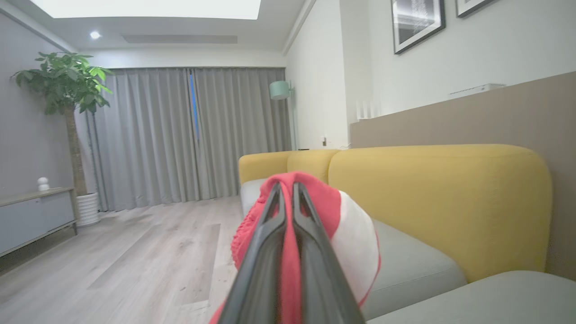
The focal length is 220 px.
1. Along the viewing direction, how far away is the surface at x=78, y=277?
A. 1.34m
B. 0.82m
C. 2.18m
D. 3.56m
A
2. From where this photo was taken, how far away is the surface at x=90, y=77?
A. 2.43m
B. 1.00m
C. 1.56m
A
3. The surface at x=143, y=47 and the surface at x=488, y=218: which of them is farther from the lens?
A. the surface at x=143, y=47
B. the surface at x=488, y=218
A
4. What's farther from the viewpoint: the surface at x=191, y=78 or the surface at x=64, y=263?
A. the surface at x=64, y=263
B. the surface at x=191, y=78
B
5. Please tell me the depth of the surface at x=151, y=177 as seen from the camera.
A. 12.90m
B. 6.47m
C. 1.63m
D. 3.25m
D
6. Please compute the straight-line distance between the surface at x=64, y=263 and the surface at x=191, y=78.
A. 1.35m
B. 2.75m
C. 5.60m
B
